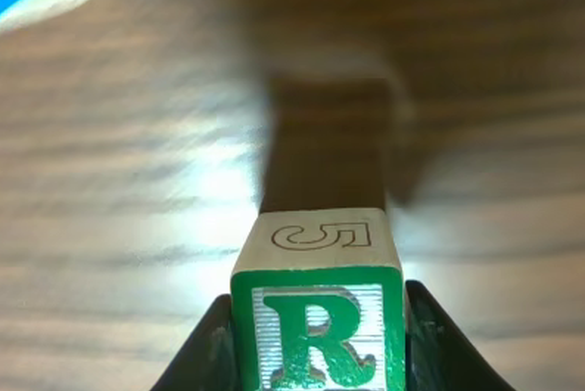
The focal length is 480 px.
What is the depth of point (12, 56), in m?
0.10
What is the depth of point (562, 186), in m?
0.10
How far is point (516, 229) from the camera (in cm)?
10.9
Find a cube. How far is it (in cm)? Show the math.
Position in the image: (319, 304)
Endpoints: (233, 314), (404, 312)
Span in pixels = sqrt((404 - 233)**2 + (314 - 312)**2) = 171 px
True span ~ 3.0 cm
Distance = focal length * true span / span in pixels = 480 * 3.0 / 171 = 8.4 cm
